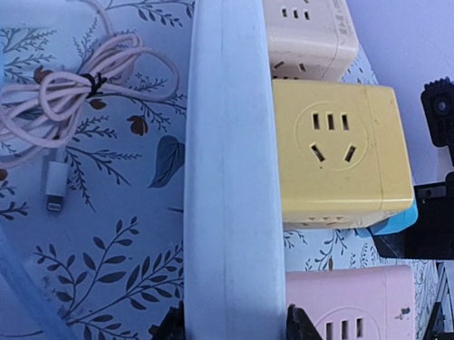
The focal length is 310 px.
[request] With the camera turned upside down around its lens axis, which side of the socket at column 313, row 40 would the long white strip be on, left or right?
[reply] right
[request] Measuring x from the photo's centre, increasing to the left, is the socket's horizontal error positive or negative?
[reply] negative
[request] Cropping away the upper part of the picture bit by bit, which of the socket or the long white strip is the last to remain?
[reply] the long white strip
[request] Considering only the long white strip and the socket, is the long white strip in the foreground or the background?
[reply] the foreground
